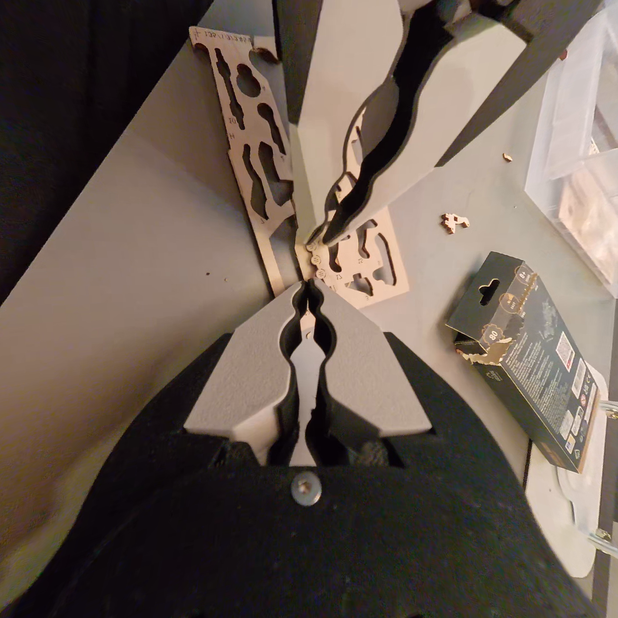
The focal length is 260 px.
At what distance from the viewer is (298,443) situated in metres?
0.148

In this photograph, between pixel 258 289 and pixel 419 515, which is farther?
pixel 258 289

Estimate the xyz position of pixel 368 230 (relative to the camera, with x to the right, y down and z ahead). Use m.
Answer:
(0.039, -0.052, 0.171)

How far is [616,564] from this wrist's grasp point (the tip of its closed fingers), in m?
0.545

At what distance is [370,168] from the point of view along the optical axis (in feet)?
0.370

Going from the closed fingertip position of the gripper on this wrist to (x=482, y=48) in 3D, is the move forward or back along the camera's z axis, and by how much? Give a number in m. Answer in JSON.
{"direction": "back", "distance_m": 0.073}

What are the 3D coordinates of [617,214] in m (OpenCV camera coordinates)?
(0.312, -0.096, 0.263)

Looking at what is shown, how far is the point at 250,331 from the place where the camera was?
0.095 metres

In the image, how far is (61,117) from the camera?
4.30 inches

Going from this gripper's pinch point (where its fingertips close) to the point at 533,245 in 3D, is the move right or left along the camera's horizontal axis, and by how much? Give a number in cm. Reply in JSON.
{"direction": "right", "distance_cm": 24.5}

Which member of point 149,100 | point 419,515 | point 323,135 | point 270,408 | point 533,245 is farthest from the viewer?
point 533,245

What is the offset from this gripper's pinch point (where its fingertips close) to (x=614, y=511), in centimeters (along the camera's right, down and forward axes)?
(39.5, 27.7, 18.3)

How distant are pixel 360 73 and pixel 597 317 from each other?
0.466 m

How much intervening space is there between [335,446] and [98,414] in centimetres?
11.9

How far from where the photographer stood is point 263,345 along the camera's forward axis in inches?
3.52

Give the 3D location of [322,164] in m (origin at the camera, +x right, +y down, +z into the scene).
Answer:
(0.005, -0.057, 0.103)

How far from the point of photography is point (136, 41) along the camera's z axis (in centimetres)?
12.4

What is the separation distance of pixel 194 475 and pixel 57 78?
0.165 meters

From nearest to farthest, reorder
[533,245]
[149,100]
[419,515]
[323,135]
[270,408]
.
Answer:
[419,515] → [270,408] → [323,135] → [149,100] → [533,245]

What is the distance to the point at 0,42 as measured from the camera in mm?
101

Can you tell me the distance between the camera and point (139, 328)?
0.384 feet

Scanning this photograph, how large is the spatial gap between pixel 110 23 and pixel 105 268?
0.114 metres

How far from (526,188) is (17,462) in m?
0.429

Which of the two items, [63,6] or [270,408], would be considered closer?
[270,408]

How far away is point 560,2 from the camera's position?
72 millimetres

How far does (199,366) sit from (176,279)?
62mm
